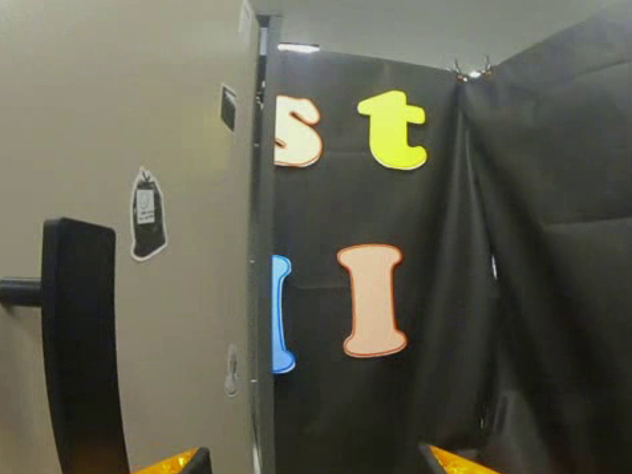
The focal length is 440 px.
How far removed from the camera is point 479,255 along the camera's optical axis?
41.75 inches

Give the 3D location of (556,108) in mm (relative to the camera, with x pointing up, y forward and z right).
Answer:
(359, 841, 565)

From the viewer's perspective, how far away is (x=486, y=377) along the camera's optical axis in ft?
3.214

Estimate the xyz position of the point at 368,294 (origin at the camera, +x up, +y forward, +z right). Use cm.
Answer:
(-15.9, 102.2, 13.0)

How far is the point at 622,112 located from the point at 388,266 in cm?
70.3

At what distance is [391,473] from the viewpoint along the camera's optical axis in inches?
36.61

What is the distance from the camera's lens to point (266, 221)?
417 mm

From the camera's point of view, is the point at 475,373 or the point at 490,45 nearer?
the point at 475,373

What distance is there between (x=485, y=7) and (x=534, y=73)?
570 mm

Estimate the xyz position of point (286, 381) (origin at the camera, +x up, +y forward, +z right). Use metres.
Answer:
(-0.380, 0.922, -0.069)

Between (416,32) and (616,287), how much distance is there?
114.4 centimetres

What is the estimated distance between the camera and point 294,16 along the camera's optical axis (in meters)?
1.231

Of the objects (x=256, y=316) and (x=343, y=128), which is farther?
(x=343, y=128)

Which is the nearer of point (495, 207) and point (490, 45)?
point (495, 207)

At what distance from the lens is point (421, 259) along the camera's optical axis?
108.3 cm

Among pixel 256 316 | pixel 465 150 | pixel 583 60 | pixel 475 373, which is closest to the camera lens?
pixel 256 316

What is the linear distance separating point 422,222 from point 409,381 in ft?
1.569

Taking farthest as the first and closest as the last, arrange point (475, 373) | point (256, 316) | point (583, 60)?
point (475, 373), point (583, 60), point (256, 316)

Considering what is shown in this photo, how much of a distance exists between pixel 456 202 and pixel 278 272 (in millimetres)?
552

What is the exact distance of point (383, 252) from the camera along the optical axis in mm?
1057

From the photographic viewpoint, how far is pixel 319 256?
1.019 m

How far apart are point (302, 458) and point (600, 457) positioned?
69.2cm

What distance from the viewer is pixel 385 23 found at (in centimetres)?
128.1
